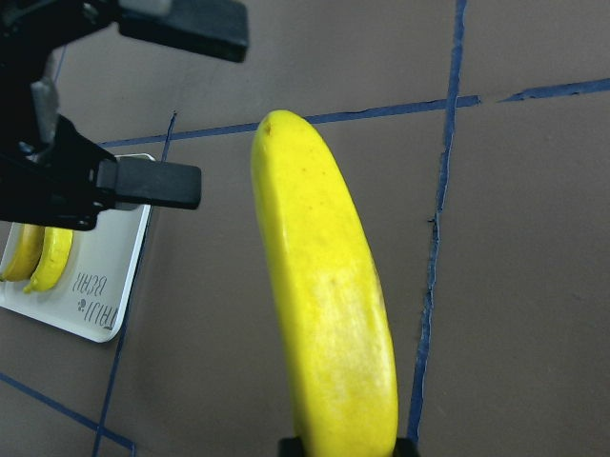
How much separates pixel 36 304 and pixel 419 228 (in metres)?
0.641

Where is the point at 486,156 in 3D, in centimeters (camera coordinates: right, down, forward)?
(15.4, -6.0, 37.7)

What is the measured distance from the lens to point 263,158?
0.154 metres

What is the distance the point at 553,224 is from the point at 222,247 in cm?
34.4

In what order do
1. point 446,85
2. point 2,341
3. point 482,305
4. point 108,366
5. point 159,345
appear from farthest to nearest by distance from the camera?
point 2,341 > point 108,366 > point 159,345 > point 446,85 > point 482,305

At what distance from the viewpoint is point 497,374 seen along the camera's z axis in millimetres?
333

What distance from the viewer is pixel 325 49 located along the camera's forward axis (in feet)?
1.663

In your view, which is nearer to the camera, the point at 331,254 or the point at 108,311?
the point at 331,254

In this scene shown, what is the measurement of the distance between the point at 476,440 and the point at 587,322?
0.119m

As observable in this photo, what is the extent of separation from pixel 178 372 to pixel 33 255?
0.387 meters

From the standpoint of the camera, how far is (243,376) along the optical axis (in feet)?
1.511

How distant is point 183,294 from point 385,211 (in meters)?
0.274

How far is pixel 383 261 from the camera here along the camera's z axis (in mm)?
405

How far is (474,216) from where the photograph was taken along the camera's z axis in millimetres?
370

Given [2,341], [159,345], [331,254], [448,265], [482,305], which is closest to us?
[331,254]

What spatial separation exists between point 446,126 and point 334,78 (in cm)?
14.9

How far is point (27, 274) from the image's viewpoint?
28.82 inches

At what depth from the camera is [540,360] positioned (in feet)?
1.049

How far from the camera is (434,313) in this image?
369 mm

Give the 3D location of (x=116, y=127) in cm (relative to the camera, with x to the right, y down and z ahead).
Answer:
(-30.7, -16.2, 71.5)

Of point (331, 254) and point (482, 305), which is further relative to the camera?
point (482, 305)

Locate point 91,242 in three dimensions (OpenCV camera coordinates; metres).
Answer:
(-0.327, 0.023, 0.673)

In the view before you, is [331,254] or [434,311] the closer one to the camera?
[331,254]
